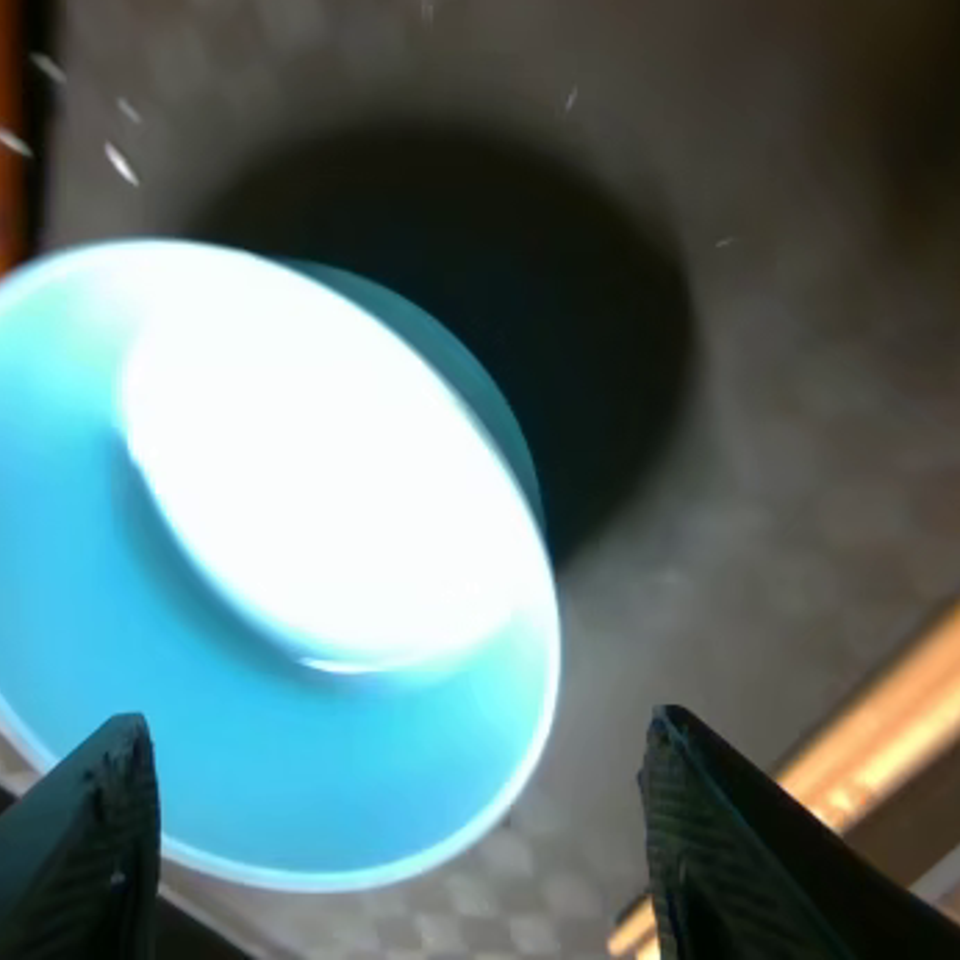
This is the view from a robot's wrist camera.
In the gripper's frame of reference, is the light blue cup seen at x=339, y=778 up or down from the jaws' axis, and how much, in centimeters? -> 6 centimeters down
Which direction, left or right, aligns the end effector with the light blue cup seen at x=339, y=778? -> left
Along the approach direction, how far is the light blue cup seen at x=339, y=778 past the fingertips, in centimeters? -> ~6 centimeters
